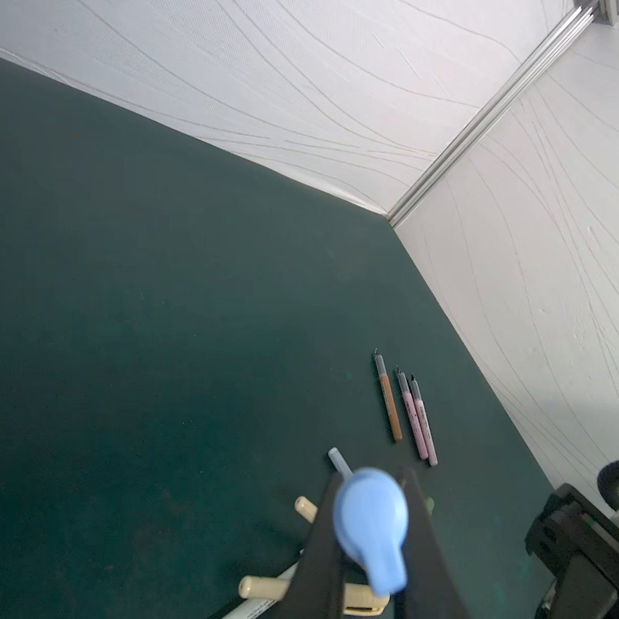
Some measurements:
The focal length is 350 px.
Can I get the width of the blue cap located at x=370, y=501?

1.4 centimetres

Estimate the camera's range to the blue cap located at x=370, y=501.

7.1 centimetres

